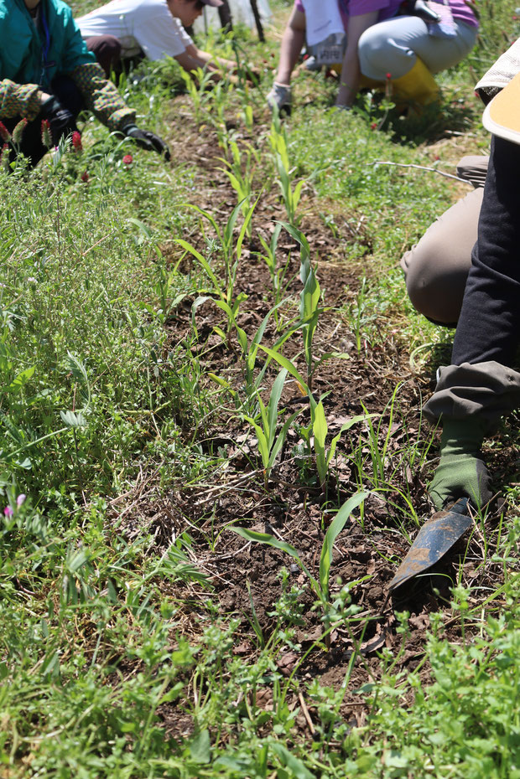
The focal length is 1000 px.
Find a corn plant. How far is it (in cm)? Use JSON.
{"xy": [306, 299], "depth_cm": 165.8}
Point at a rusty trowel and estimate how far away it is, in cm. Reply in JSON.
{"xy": [434, 542], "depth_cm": 143.3}
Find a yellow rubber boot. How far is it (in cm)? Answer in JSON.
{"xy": [417, 85], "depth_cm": 298.5}
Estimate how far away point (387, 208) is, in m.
2.294
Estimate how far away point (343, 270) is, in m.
2.093
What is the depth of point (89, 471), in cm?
157.7
